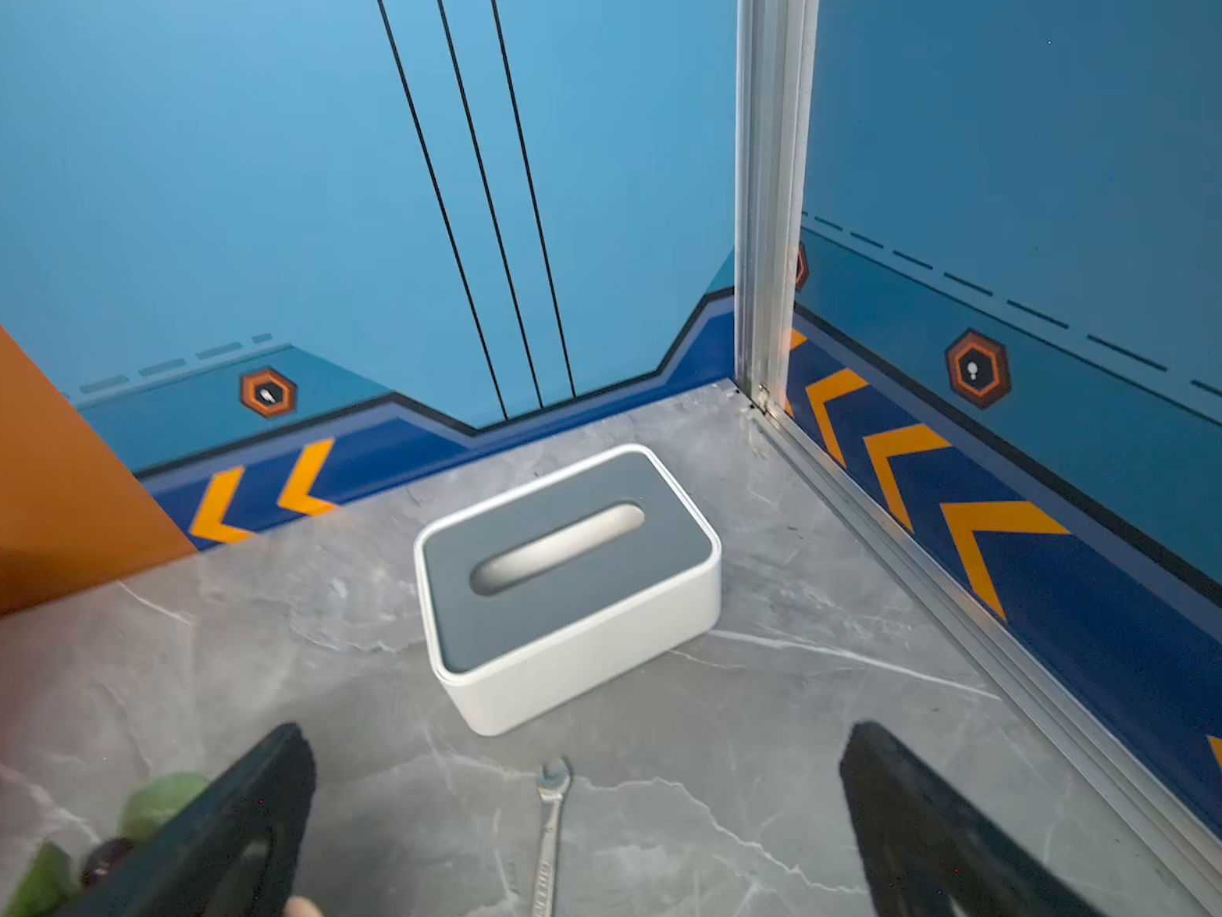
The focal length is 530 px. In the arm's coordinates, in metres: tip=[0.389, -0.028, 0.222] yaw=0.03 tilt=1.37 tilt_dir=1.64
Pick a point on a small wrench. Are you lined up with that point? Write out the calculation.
Small wrench: at (549, 838)
Going straight down, the gripper lands: below the picture
Offset right in the picture ≈ -0.054 m
Offset up in the picture ≈ 0.053 m
Picture right, in the arm's axes = (cos(yaw), sin(yaw)) = (cos(0.03), sin(0.03)) = (1.000, 0.030)
Picture up, in the arm's axes = (-sin(yaw), cos(yaw)) = (-0.030, 1.000)
Move = offset right × picture right + offset up × picture up = -0.054 × (1.000, 0.030) + 0.053 × (-0.030, 1.000) = (-0.056, 0.051) m
New position = tip + move = (0.389, -0.028) + (-0.056, 0.051) = (0.333, 0.023) m
Length of the move = √((-0.056)² + 0.051²) = 0.076 m
Lined up (within 0.02 m)? 0.076 ≥ 0.02, so no
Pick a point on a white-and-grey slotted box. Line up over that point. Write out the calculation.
White-and-grey slotted box: at (565, 578)
Going straight down, the gripper lands: below the picture
Offset right in the picture ≈ -0.036 m
Offset up in the picture ≈ 0.161 m
Picture right, in the arm's axes = (cos(yaw), sin(yaw)) = (cos(0.03), sin(0.03)) = (1.000, 0.030)
Picture up, in the arm's axes = (-sin(yaw), cos(yaw)) = (-0.030, 1.000)
Move = offset right × picture right + offset up × picture up = -0.036 × (1.000, 0.030) + 0.161 × (-0.030, 1.000) = (-0.041, 0.160) m
New position = tip + move = (0.389, -0.028) + (-0.041, 0.160) = (0.348, 0.132) m
Length of the move = √((-0.041)² + 0.160²) = 0.165 m
Lined up to begin with (within 0.02 m)? 0.165 ≥ 0.02, so no
